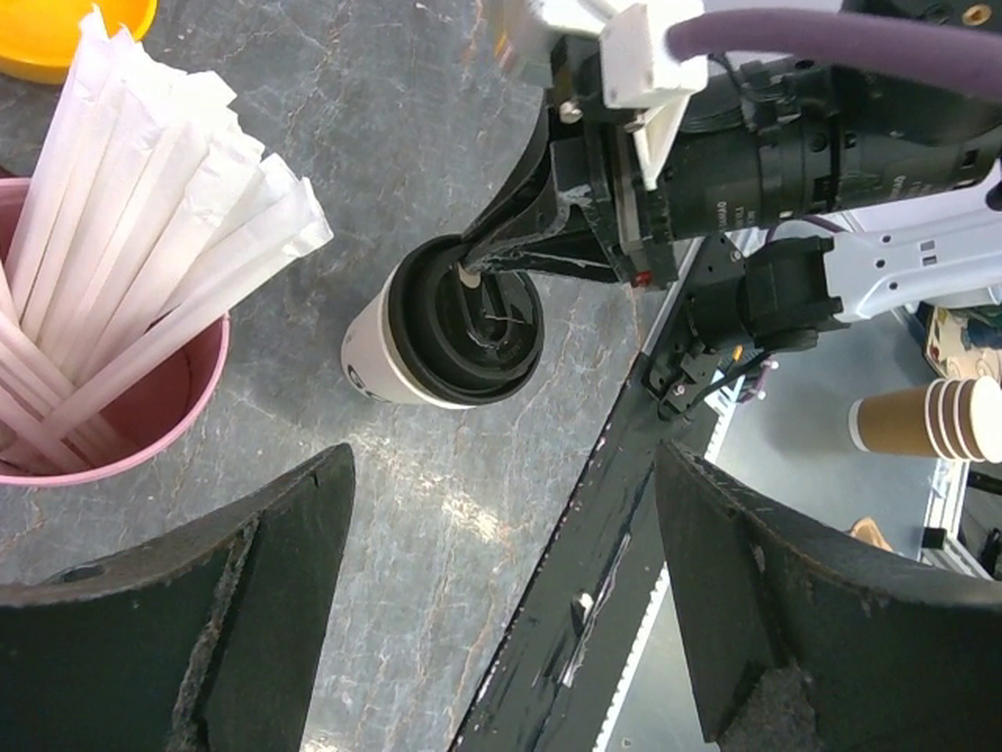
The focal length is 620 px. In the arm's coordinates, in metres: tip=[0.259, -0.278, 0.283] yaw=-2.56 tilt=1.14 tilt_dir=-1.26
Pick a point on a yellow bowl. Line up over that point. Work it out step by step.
Yellow bowl: pixel (39, 32)
Spot straight below the gripper: (289, 479)
Offset right in the picture ≈ -0.148 m
Offset up in the picture ≈ 0.233 m
Picture right, in the arm's axes = (cos(yaw), sin(yaw)) = (cos(-2.56), sin(-2.56)) = (-0.836, -0.549)
Picture up, in the arm's axes = (-sin(yaw), cos(yaw)) = (0.549, -0.836)
Move = offset right · picture right + offset up · picture up = -0.148 · (-0.836, -0.549) + 0.233 · (0.549, -0.836) = (0.252, -0.114) m
Goal = tip + move = (0.259, -0.278) + (0.252, -0.114) = (0.511, -0.392) m
Length of the move = √(0.252² + (-0.114)²) = 0.277 m
Lined up to begin with (within 0.02 m)? 0.277 ≥ 0.02, so no
